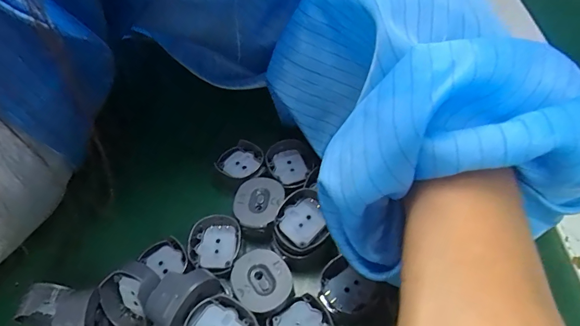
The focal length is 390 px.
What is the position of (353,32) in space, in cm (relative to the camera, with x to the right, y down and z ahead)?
(2.4, -5.0, 14.8)

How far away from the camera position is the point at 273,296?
0.16 meters

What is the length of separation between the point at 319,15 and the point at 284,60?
0.03m

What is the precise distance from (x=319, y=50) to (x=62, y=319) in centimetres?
15.3

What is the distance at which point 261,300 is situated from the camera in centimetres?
16.1

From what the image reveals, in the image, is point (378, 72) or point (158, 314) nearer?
point (378, 72)

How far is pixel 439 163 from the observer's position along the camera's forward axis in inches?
3.97

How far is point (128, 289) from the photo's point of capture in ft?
0.53

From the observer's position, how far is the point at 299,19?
6.45 inches

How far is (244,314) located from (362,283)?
52 mm

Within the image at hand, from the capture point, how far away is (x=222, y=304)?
15.4 cm

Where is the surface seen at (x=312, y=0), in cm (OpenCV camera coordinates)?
(0.9, -6.5, 15.5)

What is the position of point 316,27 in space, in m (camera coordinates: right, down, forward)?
(0.011, -0.056, 0.160)

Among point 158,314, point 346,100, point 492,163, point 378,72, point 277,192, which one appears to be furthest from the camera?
point 277,192

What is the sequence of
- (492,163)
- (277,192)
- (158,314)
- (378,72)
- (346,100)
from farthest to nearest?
(277,192), (346,100), (158,314), (378,72), (492,163)

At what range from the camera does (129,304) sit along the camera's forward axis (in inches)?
6.54

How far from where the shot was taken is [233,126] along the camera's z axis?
23.3 centimetres

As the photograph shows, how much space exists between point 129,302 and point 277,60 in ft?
0.41

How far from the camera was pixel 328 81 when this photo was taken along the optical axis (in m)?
0.17

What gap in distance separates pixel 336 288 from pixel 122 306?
0.309 feet

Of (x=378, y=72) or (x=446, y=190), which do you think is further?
(x=378, y=72)

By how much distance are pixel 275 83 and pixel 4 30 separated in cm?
10.4

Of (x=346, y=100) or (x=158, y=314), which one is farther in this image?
(x=346, y=100)
